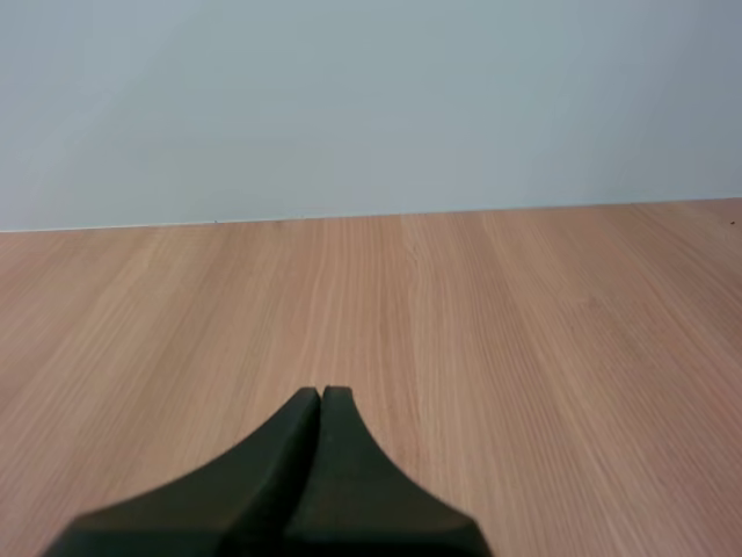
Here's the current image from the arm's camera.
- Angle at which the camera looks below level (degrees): 35 deg
